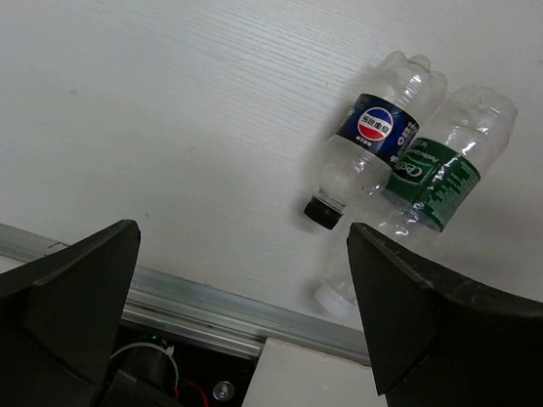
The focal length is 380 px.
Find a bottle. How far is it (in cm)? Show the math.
Pixel: (355, 163)
Endpoints: (314, 220), (426, 59)
Size in the image = sqrt((426 - 314)^2 + (220 - 59)^2) = 196 px
True size ≈ 16.0 cm
Depth = focal length * true size / size in the image = 380 * 16.0 / 196 = 31.0 cm
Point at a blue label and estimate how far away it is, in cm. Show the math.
Pixel: (376, 124)
Endpoints: (351, 110), (408, 144)
Size in the image = sqrt((408 - 351)^2 + (144 - 110)^2) = 66 px
True size ≈ 5.4 cm
Depth = focal length * true size / size in the image = 380 * 5.4 / 66 = 31.1 cm
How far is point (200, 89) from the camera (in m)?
0.330
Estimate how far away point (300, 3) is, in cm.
33.0
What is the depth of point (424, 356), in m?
0.082
